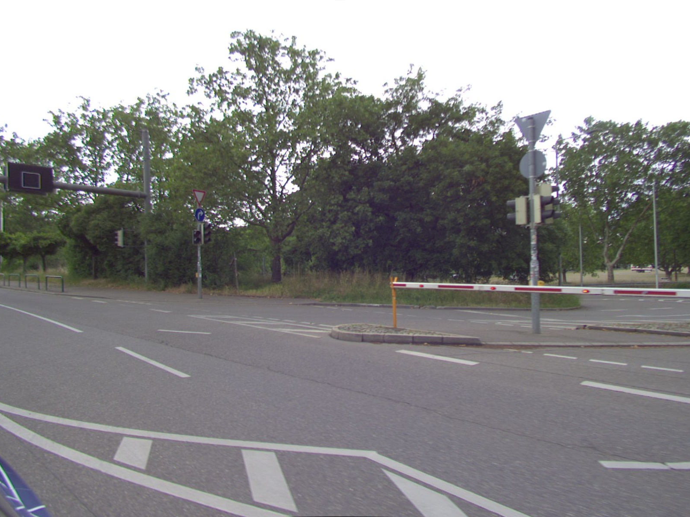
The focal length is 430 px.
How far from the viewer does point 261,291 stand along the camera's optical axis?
19935 mm

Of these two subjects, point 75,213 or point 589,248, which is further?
point 589,248

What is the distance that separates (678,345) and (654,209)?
31.0 m

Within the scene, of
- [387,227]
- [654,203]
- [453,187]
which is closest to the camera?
[453,187]

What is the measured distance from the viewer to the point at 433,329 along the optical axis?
34.4 feet

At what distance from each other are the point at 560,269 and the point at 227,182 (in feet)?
52.0

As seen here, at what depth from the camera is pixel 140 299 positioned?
64.6 feet

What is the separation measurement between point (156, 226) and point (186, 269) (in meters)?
3.17

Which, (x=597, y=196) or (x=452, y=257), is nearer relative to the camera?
(x=452, y=257)

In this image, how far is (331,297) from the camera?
58.0ft

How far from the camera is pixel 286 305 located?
653 inches

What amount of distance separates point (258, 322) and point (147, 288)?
14750 millimetres

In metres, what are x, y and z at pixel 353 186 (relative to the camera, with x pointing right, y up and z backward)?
(0.41, 3.38, -20.75)

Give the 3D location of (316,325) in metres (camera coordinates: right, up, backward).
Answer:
(-0.74, -1.70, -11.30)

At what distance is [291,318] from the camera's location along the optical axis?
12.7 meters

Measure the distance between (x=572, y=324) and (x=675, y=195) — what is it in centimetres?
2958

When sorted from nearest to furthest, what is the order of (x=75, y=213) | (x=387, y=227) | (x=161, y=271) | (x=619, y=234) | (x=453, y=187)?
(x=453, y=187)
(x=387, y=227)
(x=161, y=271)
(x=75, y=213)
(x=619, y=234)

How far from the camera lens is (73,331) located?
10.2 m

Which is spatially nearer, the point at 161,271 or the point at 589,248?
the point at 161,271

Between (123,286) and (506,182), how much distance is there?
861 inches

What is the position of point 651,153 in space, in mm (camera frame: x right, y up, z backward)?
(24445, 8172, -34485)

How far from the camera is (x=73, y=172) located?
3564cm

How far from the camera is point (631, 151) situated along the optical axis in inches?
1459
